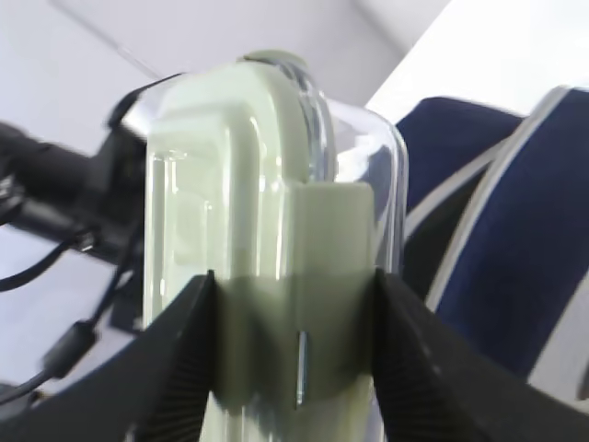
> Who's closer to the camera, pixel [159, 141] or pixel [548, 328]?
pixel [159, 141]
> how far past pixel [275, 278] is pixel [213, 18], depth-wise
88 cm
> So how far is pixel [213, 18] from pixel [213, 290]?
98 cm
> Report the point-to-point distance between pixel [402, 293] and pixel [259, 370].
4 cm
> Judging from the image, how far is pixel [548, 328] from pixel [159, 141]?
19 cm
